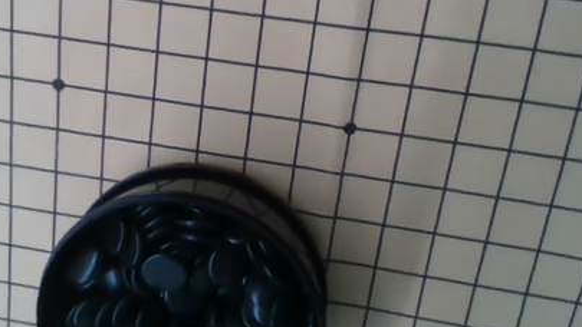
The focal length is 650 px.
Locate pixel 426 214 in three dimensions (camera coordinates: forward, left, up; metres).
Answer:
(0.312, -0.063, -0.024)

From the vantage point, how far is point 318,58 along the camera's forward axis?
0.294 metres

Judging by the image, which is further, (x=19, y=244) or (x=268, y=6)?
(x=19, y=244)

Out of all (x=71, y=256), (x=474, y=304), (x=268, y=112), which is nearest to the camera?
(x=71, y=256)

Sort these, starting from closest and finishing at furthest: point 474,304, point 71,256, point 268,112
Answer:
point 71,256, point 268,112, point 474,304

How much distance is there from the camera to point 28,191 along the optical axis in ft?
1.054

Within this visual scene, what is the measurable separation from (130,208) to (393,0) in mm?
145

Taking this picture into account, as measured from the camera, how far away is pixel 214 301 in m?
0.285

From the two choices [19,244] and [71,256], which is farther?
[19,244]

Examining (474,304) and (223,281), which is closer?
(223,281)

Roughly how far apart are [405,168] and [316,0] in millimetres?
87

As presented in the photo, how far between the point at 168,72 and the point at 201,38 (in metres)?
0.023

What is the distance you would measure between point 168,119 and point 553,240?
187 mm

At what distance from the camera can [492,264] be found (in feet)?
1.041

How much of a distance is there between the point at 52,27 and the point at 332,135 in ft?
0.462

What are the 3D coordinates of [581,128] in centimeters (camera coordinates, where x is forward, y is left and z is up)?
(29.6, -12.6, 1.5)

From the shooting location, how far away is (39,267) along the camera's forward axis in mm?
333

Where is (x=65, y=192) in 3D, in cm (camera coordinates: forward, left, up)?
(32.0, 11.4, -1.5)

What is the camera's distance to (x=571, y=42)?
28.7 centimetres

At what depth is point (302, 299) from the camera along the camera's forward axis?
0.280m

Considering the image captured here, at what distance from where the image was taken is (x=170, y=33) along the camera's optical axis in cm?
29.4

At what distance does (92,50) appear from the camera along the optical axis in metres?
0.299
